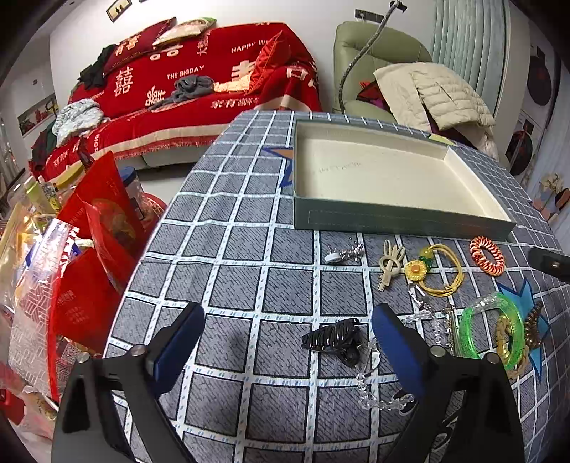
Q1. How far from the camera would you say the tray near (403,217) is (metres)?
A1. 0.176 m.

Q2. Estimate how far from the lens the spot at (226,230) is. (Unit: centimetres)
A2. 19.4 cm.

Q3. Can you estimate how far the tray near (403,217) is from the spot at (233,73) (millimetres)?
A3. 1527 mm.

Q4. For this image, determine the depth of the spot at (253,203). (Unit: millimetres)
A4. 219 mm.

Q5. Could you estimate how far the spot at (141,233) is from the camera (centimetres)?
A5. 44.1 cm.

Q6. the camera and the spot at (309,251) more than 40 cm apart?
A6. No.

